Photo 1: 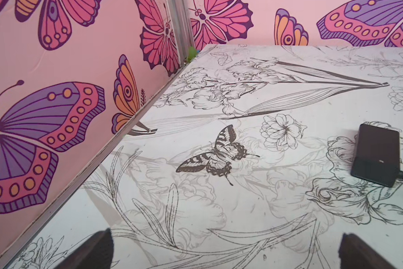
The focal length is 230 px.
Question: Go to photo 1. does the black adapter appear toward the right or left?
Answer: right

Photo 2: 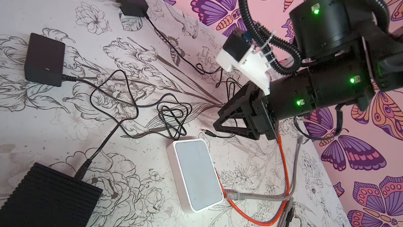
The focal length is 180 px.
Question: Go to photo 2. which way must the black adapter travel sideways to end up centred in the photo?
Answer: right

